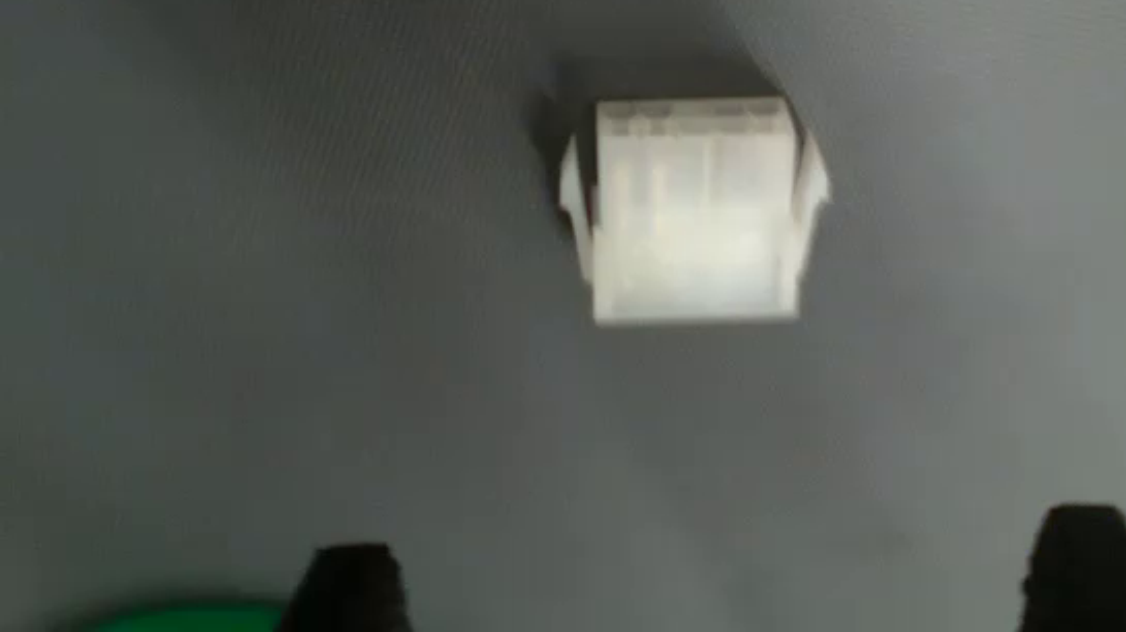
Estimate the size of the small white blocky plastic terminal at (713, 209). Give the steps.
Actual span ≈ 3.1 cm
Edge pixels: (569, 214), (819, 207)
Apparent span = √((819 - 569)² + (214 - 207)²) = 250 px
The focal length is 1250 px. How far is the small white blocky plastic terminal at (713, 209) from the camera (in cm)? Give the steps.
Depth = focal length × actual span / apparent span = 1250 × 3.1 / 250 = 15.5 cm
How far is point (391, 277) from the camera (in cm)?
16.4
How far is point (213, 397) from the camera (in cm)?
17.1
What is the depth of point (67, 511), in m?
0.178
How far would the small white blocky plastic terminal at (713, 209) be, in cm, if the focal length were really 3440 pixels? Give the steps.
Depth = focal length × actual span / apparent span = 3440 × 3.1 / 250 = 42.7 cm
